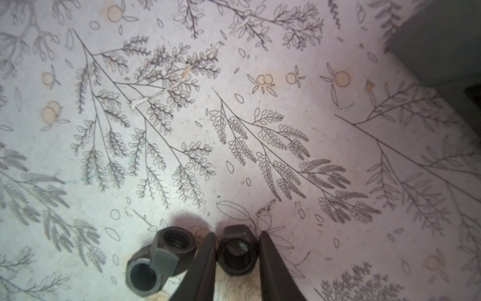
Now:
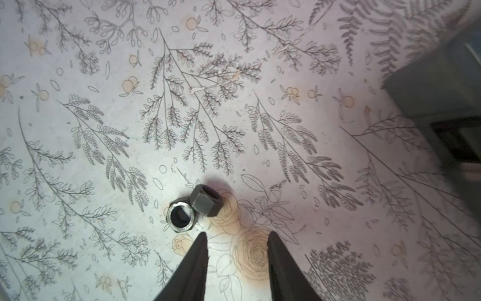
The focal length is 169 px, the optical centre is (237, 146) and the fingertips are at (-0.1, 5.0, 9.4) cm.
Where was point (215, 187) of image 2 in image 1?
[185, 225]
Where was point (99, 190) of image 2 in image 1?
[41, 255]
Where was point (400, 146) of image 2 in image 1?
[421, 126]
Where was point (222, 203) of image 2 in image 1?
[194, 248]
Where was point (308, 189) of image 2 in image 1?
[306, 205]
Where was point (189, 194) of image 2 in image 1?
[152, 241]
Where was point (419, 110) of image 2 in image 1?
[442, 73]
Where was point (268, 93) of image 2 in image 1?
[234, 88]
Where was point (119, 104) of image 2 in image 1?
[43, 141]
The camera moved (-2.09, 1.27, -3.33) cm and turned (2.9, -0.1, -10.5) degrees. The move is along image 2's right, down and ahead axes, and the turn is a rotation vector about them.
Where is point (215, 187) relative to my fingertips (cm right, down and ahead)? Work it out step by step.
Same point in image 1: (185, 225)
Lens distortion: small
Without the rotation = (185, 225) rotated by (-2.9, 0.1, 10.5) degrees = (169, 224)
Disparity in x = 169 − 215 = -46 px
Pixels from centre = 169 − 237 = -68 px
Depth = (focal length × move right − pixels from centre × move ahead) ÷ disparity = (169 × (-2.09) − (-68) × (-3.33)) ÷ (-46) = (-353.21 − 226.44) ÷ (-46) = -579.65 ÷ (-46) = 12.6 cm
Right of the camera ≈ -1.7 cm
Down from the camera ≈ 2.8 cm
From the fingertips = (right, down, depth) − fingertips = (-1.7, 2.8, 12.6) − (-0.1, 5.0, 9.4) = (-1.6, -2.2, 3.2) cm
Is that point where the fingertips would close? no
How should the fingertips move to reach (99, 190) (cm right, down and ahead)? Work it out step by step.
Same point in image 1: (41, 255)
Lens distortion: small
Without the rotation = (41, 255) rotated by (-2.9, 0.1, 10.5) degrees = (18, 228)
Disparity in x = 18 − 99 = -81 px
Pixels from centre = 18 − 237 = -219 px
Depth = (focal length × move right − pixels from centre × move ahead) ÷ disparity = (169 × (-2.09) − (-219) × (-3.33)) ÷ (-81) = (-353.21 − 729.27) ÷ (-81) = -1082.48 ÷ (-81) = 13.4 cm
Right of the camera ≈ -11.0 cm
Down from the camera ≈ 3.2 cm
From the fingertips = (right, down, depth) − fingertips = (-11.0, 3.2, 13.4) − (-0.1, 5.0, 9.4) = (-10.9, -1.8, 4.0) cm
Is that point where the fingertips would close? no
